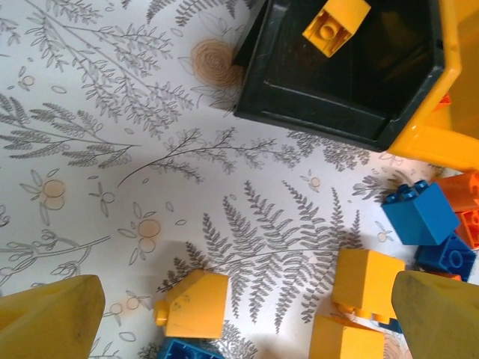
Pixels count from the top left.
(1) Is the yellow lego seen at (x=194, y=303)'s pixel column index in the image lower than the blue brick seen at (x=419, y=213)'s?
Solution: yes
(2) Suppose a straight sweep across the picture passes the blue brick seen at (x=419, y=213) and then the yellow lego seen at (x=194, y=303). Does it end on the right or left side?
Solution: left
